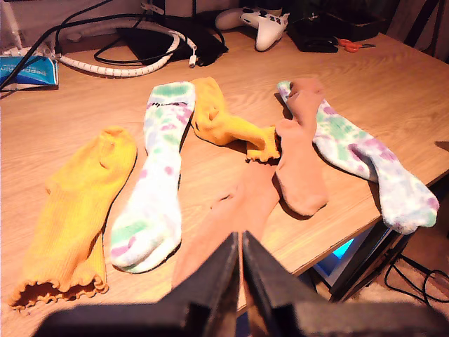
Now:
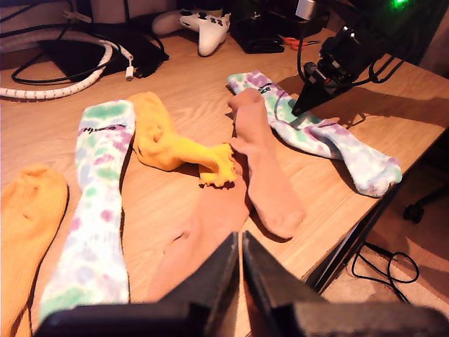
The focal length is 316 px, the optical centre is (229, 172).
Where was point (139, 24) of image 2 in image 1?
[204, 19]
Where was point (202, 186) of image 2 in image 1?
[248, 161]
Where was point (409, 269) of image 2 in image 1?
[446, 289]
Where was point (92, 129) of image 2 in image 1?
[159, 104]
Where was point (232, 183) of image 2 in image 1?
[275, 160]
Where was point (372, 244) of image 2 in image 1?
[410, 259]
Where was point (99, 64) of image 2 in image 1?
[168, 51]
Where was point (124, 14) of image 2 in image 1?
[191, 9]
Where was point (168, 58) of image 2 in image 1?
[227, 51]
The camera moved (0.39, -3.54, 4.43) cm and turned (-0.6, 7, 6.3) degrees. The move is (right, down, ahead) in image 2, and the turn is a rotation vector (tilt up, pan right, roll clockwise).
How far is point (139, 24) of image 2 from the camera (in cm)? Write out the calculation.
In image 1: (204, 19)
Lens distortion: small
With the camera's turn undone = (204, 19) rotated by (0.6, -7, -6.3) degrees = (147, 18)
Parallax in x = 147 - 139 = 8 px, too small to triangulate
Depth ≈ 67.8 cm
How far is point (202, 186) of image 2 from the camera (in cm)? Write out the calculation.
In image 1: (248, 161)
Lens distortion: small
With the camera's turn undone = (248, 161) rotated by (0.6, -7, -6.3) degrees = (208, 158)
Parallax in y = 158 - 186 = -28 px
Pixels from centre = 158 - 172 = -14 px
Depth = (focal length * move down - pixels from centre * move ahead) / parallax = (316 * (-3.54) - (-14) * 4.43) / (-28) = (-1118.64 - (-62.02)) / (-28) = -1056.62 / (-28) = 37.7 cm
